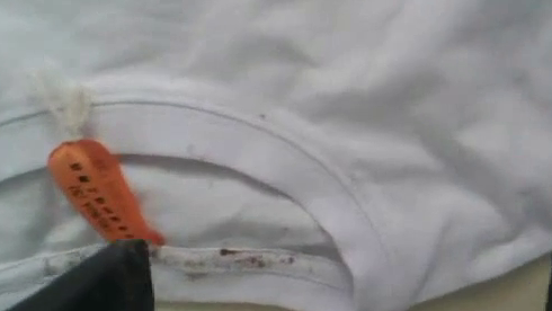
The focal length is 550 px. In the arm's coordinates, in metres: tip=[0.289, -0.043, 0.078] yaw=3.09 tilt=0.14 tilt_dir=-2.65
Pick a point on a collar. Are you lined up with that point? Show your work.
Collar: pixel (273, 159)
Going straight down, the gripper lands at: (322, 144)
Gap right in the image ≈ -0.019 m
Gap up in the image ≈ -0.005 m
Image right, in the arm's axes = (cos(yaw), sin(yaw)) = (cos(3.09), sin(3.09)) = (-0.999, 0.052)
Image up, in the arm's axes = (-sin(yaw), cos(yaw)) = (-0.052, -0.999)
Move = gap right × image right + gap up × image up = -0.019 × (-0.999, 0.052) + (-0.005) × (-0.052, -0.999) = (0.019, 0.004) m
New position = tip + move = (0.289, -0.043) + (0.019, 0.004) = (0.308, -0.039) m
Distance to move = √(0.019² + 0.004²) = 0.019 m
Lined up (within 0.02 m)? 0.019 < 0.02, so yes
